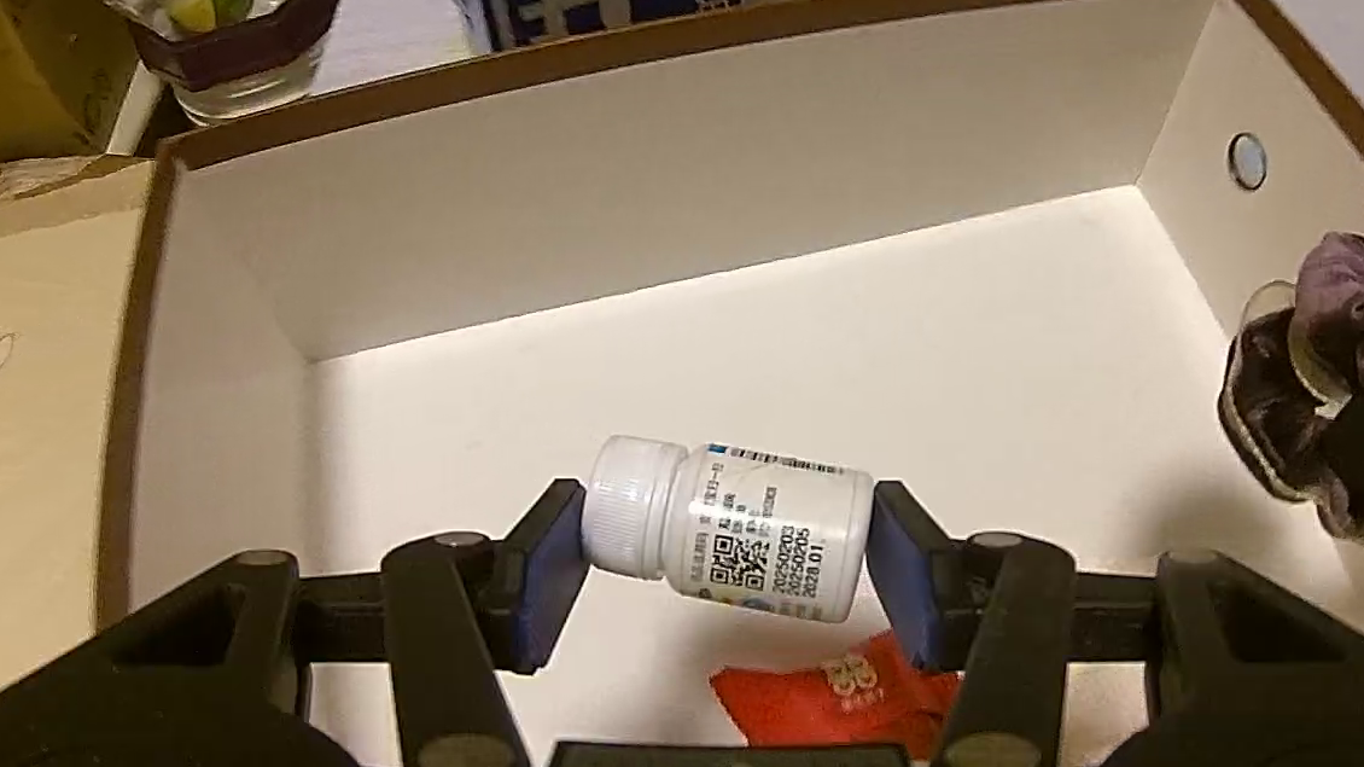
**Sorting items by how far they are from the camera, farthest first, does the small white bottle @ (736, 526) come after the red snack packet @ (850, 699)?**
Yes

**Which wording, closer to or farther from, turns 'the red snack packet @ (850, 699) is ___ the lens than the small white bottle @ (736, 526)' into an incorrect statement?**
Closer to

